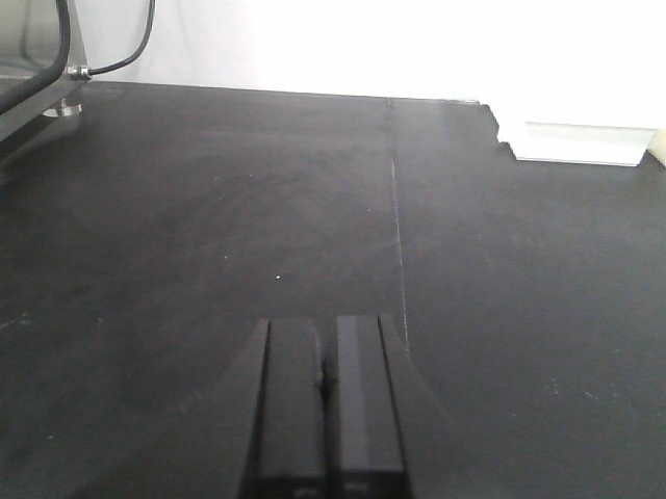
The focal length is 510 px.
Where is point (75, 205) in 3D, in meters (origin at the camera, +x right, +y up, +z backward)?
(-0.225, 0.020, -0.465)

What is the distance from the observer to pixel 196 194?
0.49 m

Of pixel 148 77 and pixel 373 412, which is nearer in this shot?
pixel 373 412

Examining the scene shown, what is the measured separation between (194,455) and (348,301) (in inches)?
11.80

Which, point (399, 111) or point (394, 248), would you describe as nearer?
point (394, 248)

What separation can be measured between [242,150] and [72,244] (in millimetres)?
223

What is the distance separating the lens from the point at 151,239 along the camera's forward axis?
42.1 cm

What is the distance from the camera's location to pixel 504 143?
0.61 metres

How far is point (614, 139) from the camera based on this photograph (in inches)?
21.34

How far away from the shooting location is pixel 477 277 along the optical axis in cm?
39.3

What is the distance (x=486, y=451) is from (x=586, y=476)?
0.05 metres

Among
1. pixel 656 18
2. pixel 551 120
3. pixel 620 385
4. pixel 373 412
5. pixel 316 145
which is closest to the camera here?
pixel 373 412

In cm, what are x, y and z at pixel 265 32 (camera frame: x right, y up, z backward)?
(-8.2, 27.6, -72.6)

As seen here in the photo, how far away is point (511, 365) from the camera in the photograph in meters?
0.32

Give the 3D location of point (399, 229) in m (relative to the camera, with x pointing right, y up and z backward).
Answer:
(0.066, -0.002, -0.447)

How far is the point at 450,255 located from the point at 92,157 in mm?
388

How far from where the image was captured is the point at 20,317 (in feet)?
1.12

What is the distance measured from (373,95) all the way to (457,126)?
0.510 ft

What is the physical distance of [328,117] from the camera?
0.67m

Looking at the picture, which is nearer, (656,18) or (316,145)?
(316,145)

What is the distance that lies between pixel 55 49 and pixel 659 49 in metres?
0.77

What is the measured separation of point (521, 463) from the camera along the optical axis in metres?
0.26

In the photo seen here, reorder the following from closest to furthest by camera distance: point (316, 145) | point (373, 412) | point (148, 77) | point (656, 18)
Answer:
point (373, 412), point (316, 145), point (656, 18), point (148, 77)
